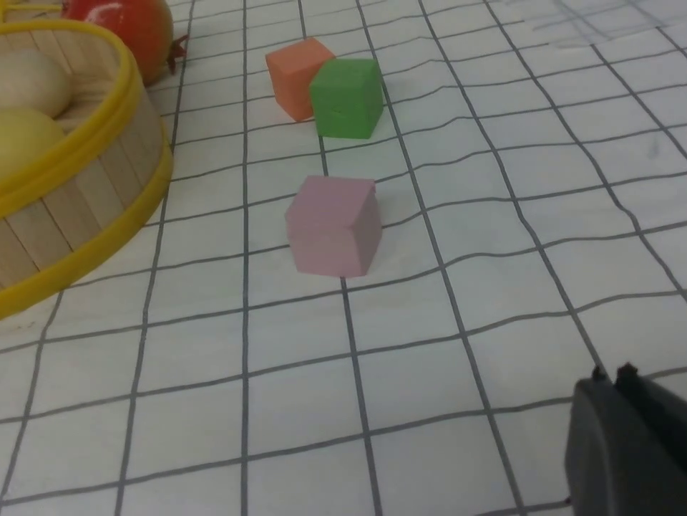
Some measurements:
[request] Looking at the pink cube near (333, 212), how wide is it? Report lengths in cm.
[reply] About 4.7 centimetres.
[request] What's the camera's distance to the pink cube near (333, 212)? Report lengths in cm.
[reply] Looks like 30.6 centimetres.
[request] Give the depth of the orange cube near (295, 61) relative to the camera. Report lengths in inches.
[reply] Roughly 16.3 inches from the viewpoint.
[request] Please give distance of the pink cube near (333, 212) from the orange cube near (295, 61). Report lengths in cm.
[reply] It's about 15.2 centimetres.
